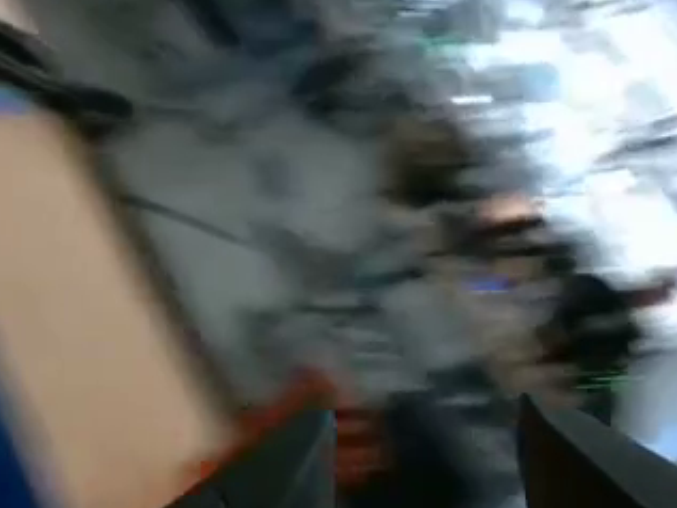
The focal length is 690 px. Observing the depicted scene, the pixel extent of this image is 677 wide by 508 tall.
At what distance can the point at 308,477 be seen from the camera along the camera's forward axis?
0.253ft

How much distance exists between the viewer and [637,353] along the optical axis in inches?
114.16

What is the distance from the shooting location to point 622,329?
2794 millimetres

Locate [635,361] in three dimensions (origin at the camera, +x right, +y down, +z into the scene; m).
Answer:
(1.283, 0.468, 2.906)

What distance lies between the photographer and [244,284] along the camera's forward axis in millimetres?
3138

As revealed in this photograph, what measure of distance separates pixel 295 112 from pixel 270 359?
1365mm

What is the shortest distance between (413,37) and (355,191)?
0.799 meters

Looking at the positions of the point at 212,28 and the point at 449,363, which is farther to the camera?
the point at 212,28

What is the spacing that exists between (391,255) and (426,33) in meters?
1.168

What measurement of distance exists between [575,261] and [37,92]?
264.5cm

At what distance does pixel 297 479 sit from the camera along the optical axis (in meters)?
0.073

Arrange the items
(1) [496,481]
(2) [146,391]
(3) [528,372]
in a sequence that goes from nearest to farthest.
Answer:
(2) [146,391] < (1) [496,481] < (3) [528,372]

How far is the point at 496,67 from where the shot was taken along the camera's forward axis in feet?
10.828

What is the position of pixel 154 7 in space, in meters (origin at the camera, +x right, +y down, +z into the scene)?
(-0.972, -1.300, 3.761)

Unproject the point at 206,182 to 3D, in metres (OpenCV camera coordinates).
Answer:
(-0.671, -0.356, 3.546)

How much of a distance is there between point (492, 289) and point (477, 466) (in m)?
0.777

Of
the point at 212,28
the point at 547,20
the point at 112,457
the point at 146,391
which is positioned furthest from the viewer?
the point at 212,28

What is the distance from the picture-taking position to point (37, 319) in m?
0.442

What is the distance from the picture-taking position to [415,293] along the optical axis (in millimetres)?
2957

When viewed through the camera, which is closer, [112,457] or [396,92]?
[112,457]

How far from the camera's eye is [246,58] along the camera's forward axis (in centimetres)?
364.4

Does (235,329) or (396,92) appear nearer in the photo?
(235,329)

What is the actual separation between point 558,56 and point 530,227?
2.843ft
